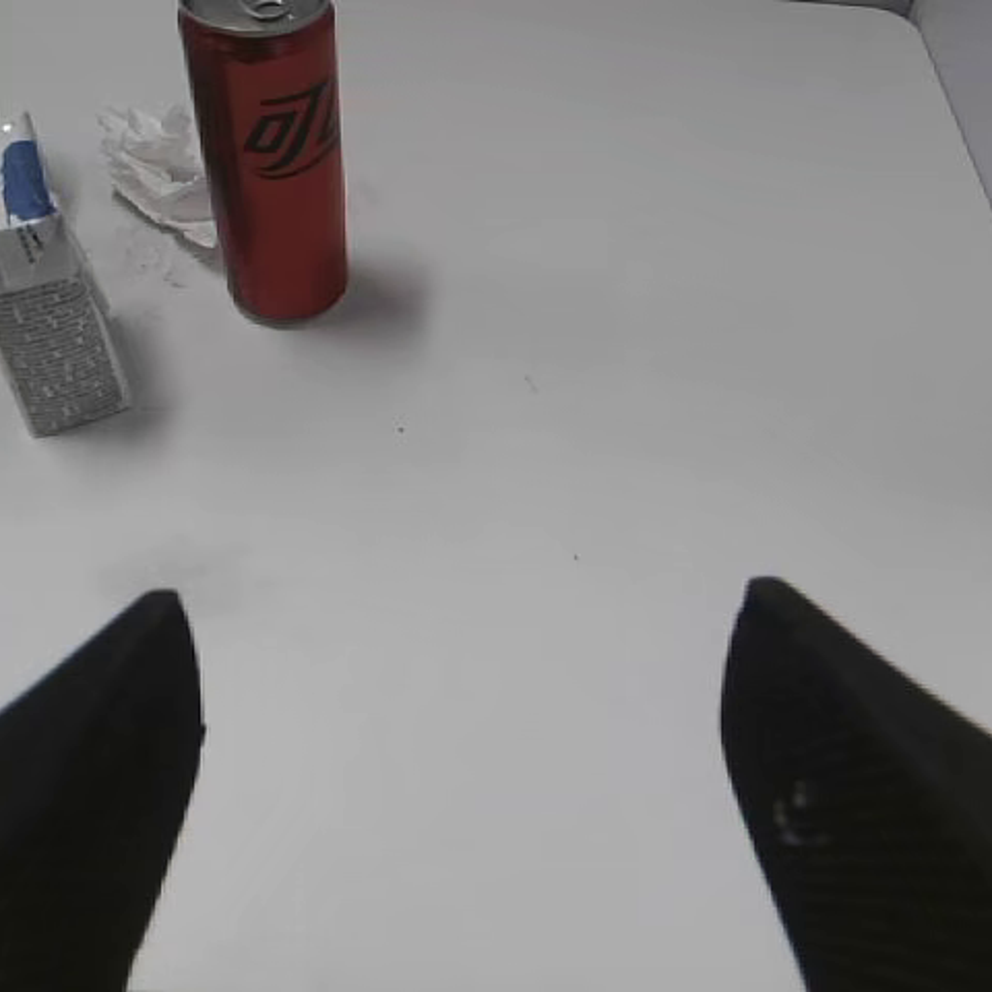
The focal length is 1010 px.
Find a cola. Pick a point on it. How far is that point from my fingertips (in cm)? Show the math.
Where the fingertips would meet: at (470, 671), depth: about 12.1 cm
Cola: at (265, 158), depth: about 40.7 cm
Ahead = object depth - fingertip depth = 40.7 - 12.1 = 28.6 cm
Right of the fingertips: about -8.4 cm
Down from the fingertips: about -14.6 cm
Distance = sqrt(ahead^2 + right^2 + down^2) = sqrt(28.6^2 + (-8.4)^2 + (-14.6)^2) = 33.2 cm
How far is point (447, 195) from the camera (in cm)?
53.4
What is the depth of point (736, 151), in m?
0.565
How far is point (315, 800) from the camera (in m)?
0.343
